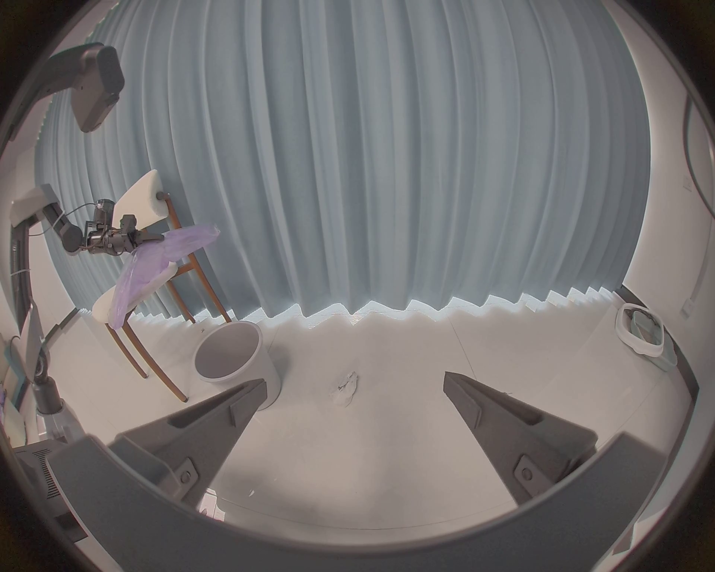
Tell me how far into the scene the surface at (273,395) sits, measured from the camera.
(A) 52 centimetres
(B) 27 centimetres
A

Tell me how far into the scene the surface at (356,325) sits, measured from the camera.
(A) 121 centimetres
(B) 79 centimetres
B

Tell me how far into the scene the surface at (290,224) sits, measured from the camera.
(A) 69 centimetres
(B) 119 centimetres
A

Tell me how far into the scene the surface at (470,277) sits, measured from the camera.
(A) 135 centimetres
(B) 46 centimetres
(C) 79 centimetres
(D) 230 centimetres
C

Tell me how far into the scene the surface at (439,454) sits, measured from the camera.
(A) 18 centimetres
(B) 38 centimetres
B

